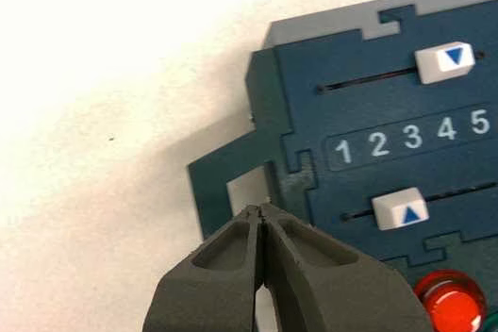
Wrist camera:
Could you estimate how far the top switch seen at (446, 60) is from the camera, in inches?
It's roughly 6.6 in from the lens.

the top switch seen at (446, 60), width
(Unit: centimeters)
1.4 cm or so.

